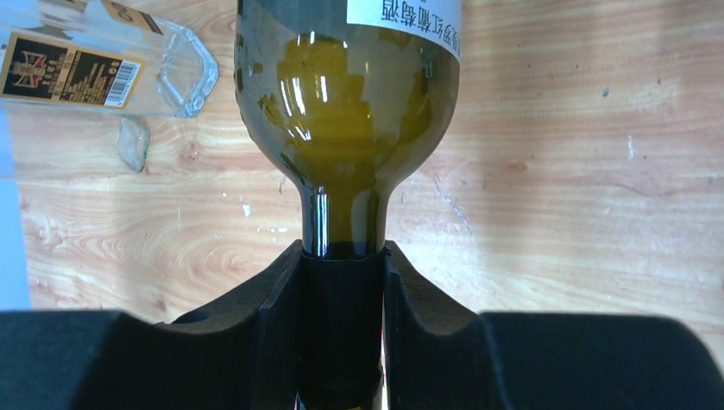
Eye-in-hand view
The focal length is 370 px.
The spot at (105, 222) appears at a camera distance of 428 millimeters.
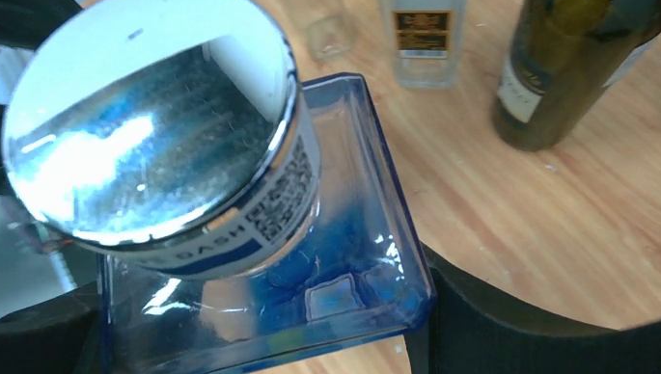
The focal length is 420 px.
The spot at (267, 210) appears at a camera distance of 62 millimeters.
